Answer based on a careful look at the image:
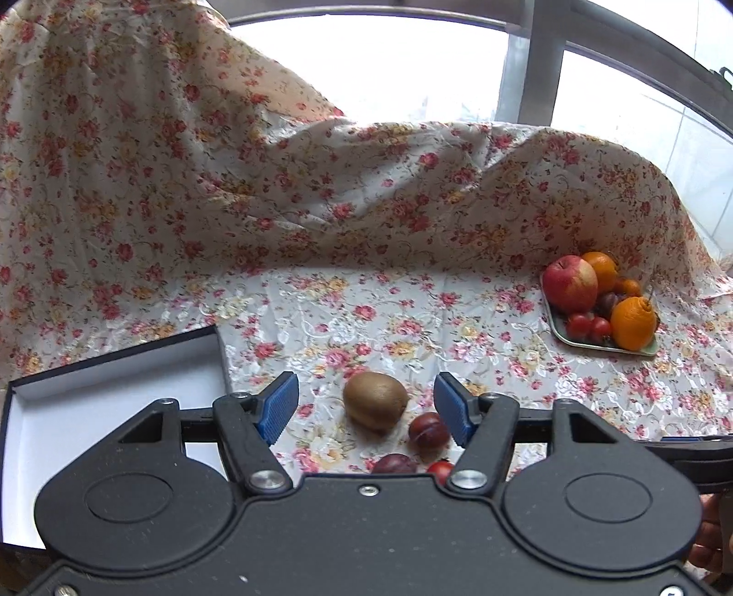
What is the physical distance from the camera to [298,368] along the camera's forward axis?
335 mm

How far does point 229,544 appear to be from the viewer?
41 millimetres

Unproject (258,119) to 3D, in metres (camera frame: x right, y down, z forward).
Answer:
(-0.147, -0.235, 0.390)

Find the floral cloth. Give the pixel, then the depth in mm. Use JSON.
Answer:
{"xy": [320, 206], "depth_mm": 436}

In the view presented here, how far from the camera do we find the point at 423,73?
0.54m

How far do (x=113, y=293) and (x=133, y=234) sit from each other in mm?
87

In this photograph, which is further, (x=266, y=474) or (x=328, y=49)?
(x=328, y=49)

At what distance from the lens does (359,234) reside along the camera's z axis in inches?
17.95

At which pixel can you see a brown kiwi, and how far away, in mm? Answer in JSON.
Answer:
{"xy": [374, 399], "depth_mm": 271}

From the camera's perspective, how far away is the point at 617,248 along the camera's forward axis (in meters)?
0.42

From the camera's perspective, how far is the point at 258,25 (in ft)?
1.56

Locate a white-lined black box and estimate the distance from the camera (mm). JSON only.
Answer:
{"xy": [91, 403], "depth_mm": 271}

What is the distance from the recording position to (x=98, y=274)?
36.5 cm

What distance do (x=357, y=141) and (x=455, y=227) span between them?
170mm

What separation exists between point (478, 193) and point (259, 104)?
12.33 inches

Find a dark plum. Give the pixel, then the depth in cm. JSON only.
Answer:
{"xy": [428, 431], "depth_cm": 26.1}

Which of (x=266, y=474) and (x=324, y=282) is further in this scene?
(x=324, y=282)

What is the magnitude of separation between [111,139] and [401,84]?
502mm

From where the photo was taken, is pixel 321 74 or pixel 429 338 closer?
pixel 429 338

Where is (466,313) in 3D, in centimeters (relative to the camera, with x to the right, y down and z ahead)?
(11.5, 1.8, 39.9)

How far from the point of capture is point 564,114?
526mm
